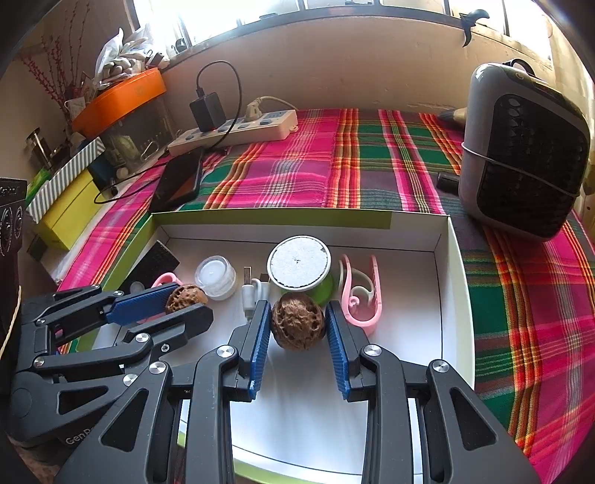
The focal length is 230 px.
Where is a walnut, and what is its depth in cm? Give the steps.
Position in the image: (298, 321)
Edge pixels: (272, 321), (323, 321)
Size in the image = 323 - 272 = 51 px
Actual size ≈ 2.5 cm
Distance = focal length · actual size / size in the image = 230 · 2.5 / 51 = 11.3 cm
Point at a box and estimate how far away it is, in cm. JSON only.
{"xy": [298, 430], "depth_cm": 9.1}
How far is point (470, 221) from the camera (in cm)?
15.1
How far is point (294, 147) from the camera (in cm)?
27.9
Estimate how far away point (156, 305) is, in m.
0.129
